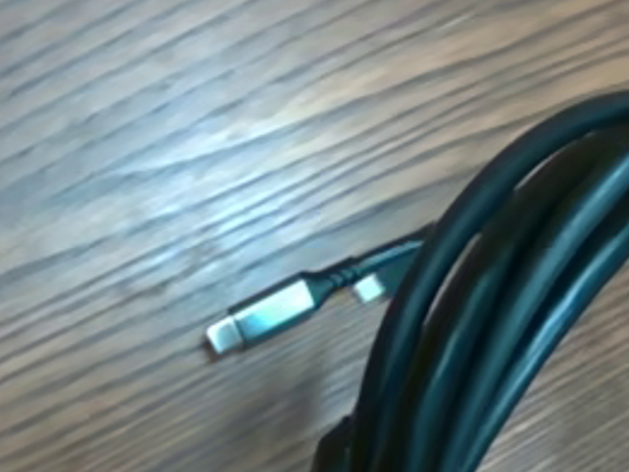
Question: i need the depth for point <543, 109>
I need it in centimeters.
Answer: around 24.2 cm

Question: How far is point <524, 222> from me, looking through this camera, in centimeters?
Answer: around 8.3 cm

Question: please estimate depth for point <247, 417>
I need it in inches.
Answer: around 8.3 in

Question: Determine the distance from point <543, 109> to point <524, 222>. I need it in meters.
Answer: around 0.170 m

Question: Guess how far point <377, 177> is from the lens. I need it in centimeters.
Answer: around 22.9 cm

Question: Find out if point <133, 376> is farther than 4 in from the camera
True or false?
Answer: true

